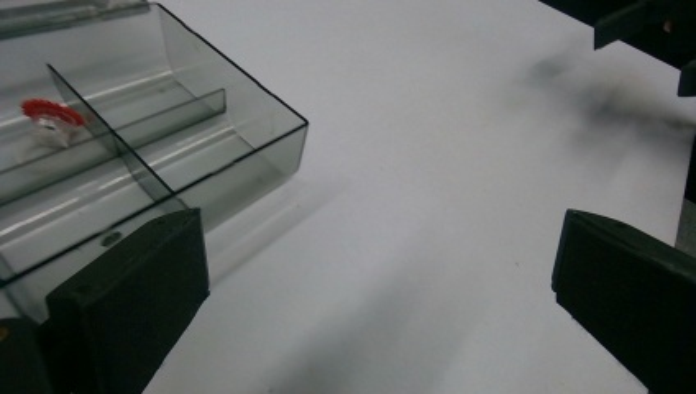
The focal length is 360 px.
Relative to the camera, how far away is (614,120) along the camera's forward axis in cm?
33.0

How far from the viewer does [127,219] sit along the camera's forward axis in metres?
0.101

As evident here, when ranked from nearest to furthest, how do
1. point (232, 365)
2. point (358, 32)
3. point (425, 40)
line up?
point (232, 365) < point (358, 32) < point (425, 40)

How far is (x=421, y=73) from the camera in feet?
0.987

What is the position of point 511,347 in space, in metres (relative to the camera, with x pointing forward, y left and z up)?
(0.165, -0.077, -0.070)

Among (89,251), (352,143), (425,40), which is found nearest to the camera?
(89,251)

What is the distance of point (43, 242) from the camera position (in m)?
0.145

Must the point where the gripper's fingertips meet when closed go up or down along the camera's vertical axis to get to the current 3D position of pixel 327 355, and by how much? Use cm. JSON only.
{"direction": "down", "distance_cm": 5.8}

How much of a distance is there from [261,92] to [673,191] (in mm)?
323

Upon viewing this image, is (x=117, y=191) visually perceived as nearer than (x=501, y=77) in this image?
Yes

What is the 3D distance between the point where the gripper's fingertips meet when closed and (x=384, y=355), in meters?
0.071

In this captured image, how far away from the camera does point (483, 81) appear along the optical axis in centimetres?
31.8

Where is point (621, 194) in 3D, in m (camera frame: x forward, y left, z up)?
(0.260, -0.203, 0.001)

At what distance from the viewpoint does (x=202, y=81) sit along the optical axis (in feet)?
0.667

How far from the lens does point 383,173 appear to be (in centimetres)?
21.6

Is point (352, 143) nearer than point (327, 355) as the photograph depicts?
No

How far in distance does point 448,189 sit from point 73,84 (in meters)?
0.222

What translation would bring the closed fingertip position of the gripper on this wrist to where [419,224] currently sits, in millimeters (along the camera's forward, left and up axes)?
(86, -30, -9)

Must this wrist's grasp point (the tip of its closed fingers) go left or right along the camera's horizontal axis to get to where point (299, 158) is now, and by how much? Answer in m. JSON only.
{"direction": "left", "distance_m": 0.034}

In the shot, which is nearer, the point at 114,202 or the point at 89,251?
the point at 89,251

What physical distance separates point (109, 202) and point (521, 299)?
206 millimetres

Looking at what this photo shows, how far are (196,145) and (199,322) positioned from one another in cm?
9.8

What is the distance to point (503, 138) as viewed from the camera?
0.884ft

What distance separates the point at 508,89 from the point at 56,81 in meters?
0.327

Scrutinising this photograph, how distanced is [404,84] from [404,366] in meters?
0.212

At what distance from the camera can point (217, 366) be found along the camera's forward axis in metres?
0.133

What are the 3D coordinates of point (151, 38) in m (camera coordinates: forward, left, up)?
(0.205, 0.113, 0.092)
